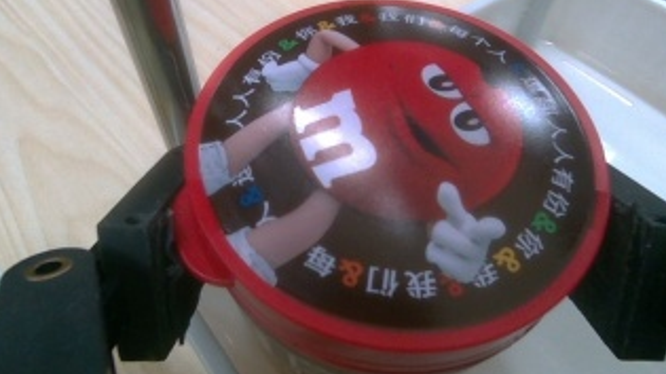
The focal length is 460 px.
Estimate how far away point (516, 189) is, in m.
0.071
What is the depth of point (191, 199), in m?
0.068
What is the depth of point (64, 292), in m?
0.057
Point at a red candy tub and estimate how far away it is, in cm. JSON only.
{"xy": [392, 208], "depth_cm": 6.7}
